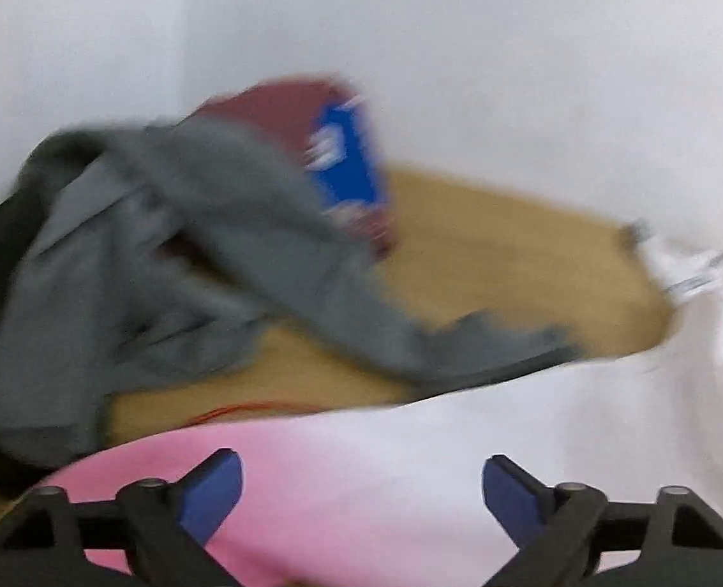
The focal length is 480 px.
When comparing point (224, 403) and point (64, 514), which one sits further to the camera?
point (224, 403)

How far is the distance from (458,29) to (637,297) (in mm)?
463

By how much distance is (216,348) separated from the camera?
0.340 metres

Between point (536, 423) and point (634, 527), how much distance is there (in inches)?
10.05

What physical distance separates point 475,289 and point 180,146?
33.2 cm

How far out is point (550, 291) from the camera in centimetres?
53.1

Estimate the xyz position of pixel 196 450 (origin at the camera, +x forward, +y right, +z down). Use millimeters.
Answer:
(261, -99, 92)

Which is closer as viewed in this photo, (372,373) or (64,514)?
(64,514)

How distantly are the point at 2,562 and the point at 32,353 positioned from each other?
0.872ft

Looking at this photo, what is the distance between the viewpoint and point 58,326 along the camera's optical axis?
27.8 centimetres

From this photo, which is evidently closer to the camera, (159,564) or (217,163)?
(159,564)

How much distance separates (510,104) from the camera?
691mm

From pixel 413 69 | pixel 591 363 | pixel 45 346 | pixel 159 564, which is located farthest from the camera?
pixel 413 69

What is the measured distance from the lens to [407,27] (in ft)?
2.064

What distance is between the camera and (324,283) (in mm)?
420

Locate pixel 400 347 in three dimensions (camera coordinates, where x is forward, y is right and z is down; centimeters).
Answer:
(39.2, 3.2, 4.4)

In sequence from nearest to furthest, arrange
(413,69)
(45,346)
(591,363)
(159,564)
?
(159,564) < (45,346) < (591,363) < (413,69)

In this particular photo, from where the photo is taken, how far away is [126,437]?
0.294 metres

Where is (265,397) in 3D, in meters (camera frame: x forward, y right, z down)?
(0.342, -0.071, 0.076)

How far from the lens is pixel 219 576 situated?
0.061m

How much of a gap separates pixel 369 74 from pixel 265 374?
1.690ft

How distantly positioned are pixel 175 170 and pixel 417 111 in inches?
18.04

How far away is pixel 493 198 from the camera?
0.725m
